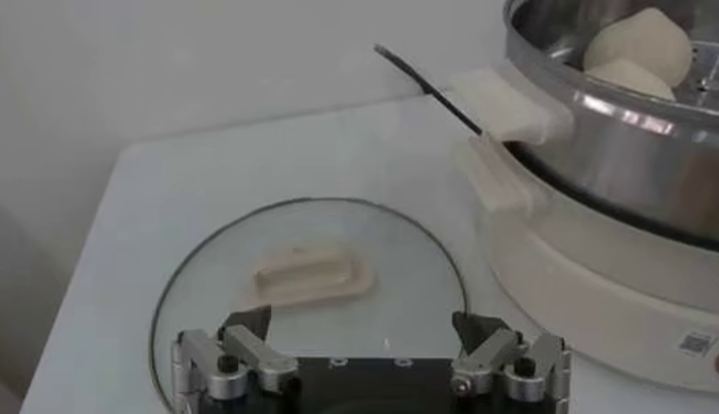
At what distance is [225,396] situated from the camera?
143mm

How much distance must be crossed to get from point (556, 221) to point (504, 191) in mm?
41

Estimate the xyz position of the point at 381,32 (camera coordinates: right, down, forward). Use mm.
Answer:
(29, -233, 605)

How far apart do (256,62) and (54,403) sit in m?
0.44

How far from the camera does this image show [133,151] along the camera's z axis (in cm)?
59.8

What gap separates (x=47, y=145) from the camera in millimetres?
588

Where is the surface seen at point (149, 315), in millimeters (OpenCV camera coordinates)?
(-193, 100, 405)

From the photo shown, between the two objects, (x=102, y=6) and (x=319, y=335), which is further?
(x=102, y=6)

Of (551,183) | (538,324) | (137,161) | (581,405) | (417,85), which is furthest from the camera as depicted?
(417,85)

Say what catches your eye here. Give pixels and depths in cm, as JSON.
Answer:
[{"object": "steamer wall", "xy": [638, 133], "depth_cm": 24.8}, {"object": "lid", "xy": [311, 285], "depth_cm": 39.0}]

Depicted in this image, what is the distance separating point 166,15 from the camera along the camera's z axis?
1.730 feet

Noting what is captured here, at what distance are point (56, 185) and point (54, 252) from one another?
0.13m

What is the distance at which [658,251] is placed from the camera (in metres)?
0.28

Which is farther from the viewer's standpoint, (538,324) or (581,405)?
(538,324)

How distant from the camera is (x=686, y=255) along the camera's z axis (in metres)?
0.27

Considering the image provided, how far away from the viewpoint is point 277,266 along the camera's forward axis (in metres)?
0.39

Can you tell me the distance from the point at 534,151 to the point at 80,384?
1.309ft

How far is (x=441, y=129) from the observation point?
60.9cm
